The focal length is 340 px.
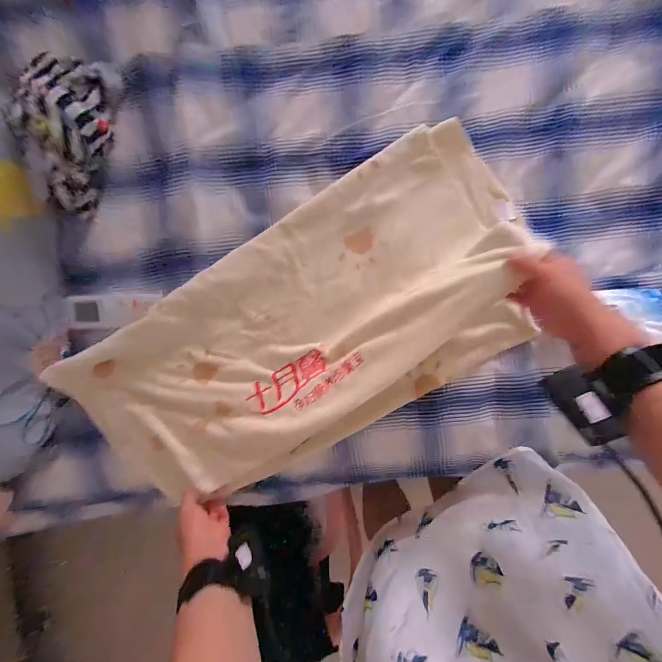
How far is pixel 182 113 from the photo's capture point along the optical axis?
510 millimetres

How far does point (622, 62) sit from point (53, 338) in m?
0.951

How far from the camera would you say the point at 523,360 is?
51.4 cm

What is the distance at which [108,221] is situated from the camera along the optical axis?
519mm

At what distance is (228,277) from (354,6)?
43.9 centimetres

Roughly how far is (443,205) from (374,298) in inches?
6.68

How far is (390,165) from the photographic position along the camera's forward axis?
1.636 ft

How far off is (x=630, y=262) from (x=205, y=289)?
66.0 centimetres

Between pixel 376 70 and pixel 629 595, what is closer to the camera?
pixel 629 595

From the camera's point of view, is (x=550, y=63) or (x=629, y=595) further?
(x=550, y=63)

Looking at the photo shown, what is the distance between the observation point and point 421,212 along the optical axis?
503 mm

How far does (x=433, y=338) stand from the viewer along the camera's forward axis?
1.478 feet

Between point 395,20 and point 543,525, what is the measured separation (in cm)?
75.3

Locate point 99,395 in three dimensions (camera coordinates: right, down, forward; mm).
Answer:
(-372, 104, 547)

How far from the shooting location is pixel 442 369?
1.733ft

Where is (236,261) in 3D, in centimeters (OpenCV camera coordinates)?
(-14.5, -10.6, 52.2)

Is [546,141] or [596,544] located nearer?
[596,544]

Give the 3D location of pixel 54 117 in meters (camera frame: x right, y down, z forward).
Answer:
(-0.359, -0.277, 0.441)

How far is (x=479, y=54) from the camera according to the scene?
501mm

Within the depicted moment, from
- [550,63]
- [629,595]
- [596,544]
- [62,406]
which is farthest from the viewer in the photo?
[62,406]

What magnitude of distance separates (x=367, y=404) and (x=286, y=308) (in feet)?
0.652

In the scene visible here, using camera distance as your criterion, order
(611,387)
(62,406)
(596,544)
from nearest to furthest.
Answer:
(611,387) < (596,544) < (62,406)

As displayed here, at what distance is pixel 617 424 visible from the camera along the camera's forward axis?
0.301 m
